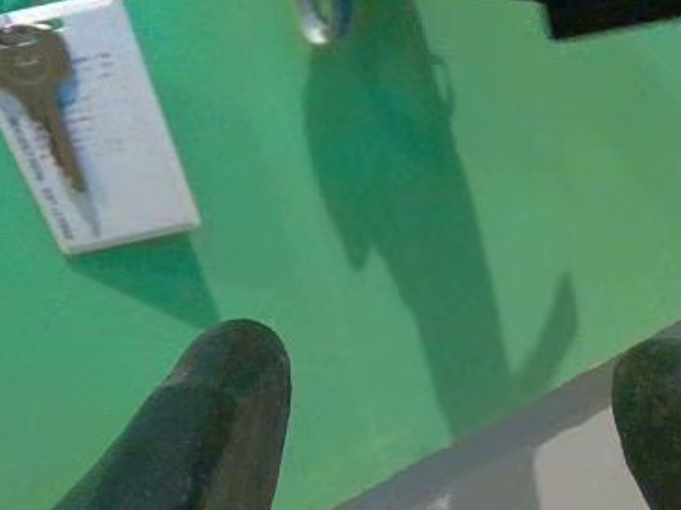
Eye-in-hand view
quick check: the spot at (676, 261) or the spot at (0, 191) closer to cam?
Answer: the spot at (0, 191)
What's the depth of the spot at (52, 357) in this frame?
Answer: 0.288 m
Find the depth of the spot at (371, 438).
Answer: 0.375 m
Which has the larger depth value, the spot at (343, 267) or the spot at (171, 485)?
Answer: the spot at (343, 267)
